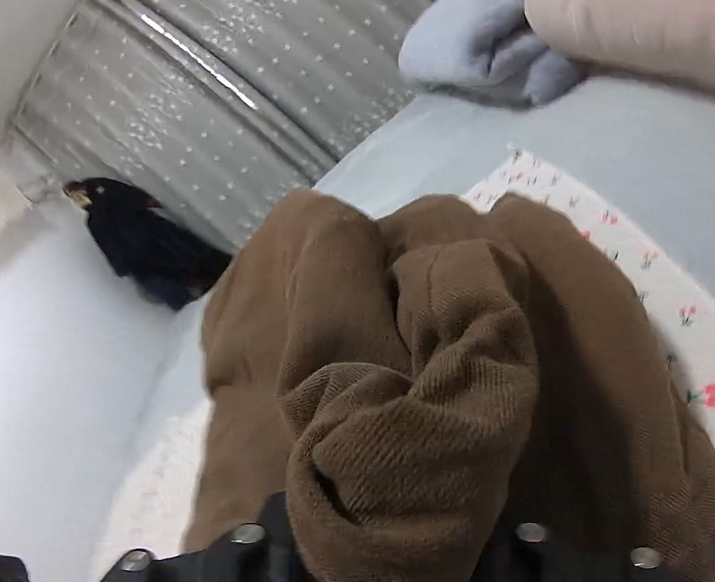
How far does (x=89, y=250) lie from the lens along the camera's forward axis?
82.73 inches

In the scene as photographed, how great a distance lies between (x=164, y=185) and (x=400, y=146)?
1.937 metres

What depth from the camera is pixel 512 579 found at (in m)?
0.057

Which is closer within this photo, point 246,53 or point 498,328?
point 498,328

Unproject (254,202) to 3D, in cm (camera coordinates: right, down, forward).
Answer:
(-62.0, -54.7, 226.1)

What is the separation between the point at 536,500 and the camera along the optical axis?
101 mm

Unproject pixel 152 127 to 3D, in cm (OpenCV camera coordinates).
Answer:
(-125.2, -104.7, 200.6)

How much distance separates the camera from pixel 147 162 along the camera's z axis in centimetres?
210.5

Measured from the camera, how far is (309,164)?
2160 mm

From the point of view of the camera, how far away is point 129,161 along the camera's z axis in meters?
2.089

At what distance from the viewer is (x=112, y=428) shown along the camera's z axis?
1.580m

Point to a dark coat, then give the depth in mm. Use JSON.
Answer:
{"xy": [148, 240], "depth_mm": 2076}

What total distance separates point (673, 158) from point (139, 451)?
1119mm

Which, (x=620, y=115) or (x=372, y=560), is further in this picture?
(x=620, y=115)

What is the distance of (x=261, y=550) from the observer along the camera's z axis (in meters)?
0.068

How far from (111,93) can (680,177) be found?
2.719 m

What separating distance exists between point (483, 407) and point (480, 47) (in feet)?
1.761

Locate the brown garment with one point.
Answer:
(418, 397)
